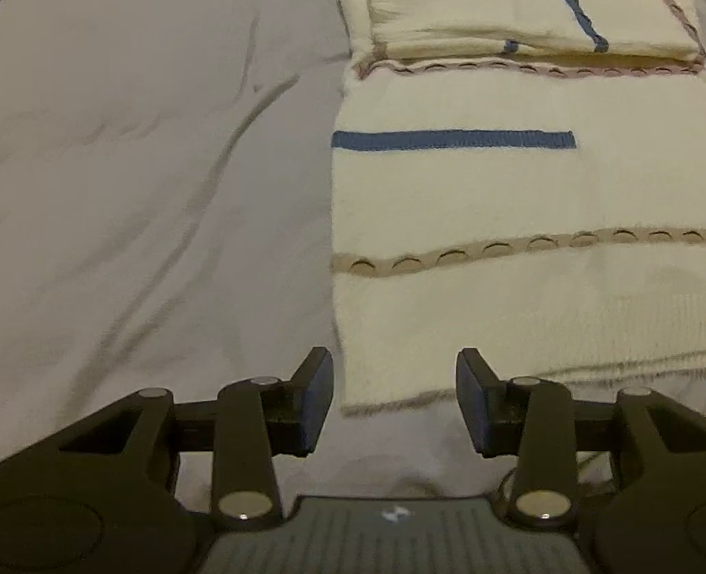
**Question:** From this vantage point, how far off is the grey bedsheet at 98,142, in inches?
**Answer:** 19.2 in

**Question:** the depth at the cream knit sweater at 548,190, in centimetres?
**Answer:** 40.0 cm

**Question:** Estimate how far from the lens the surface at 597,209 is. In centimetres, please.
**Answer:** 38.6 cm

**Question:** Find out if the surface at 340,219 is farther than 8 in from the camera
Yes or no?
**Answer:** yes

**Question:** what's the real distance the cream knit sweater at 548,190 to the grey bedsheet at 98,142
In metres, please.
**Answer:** 0.459 m

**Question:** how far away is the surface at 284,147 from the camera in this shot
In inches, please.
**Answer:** 18.1 in

